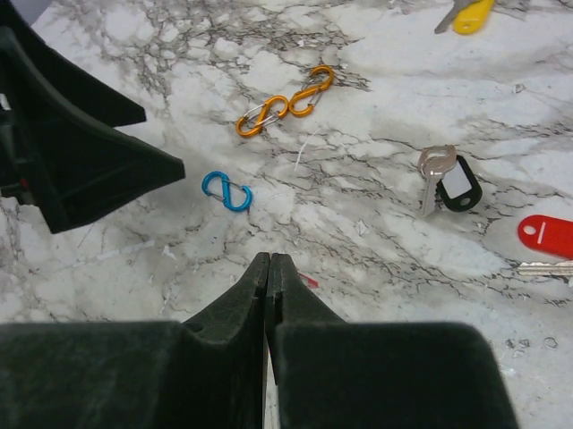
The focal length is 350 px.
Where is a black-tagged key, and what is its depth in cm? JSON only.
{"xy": [458, 188], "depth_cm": 21.5}
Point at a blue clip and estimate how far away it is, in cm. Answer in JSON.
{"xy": [226, 182], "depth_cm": 29.0}
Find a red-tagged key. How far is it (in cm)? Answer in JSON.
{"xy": [546, 234], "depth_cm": 20.0}
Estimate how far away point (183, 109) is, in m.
0.35
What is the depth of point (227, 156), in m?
0.30
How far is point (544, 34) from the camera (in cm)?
24.8
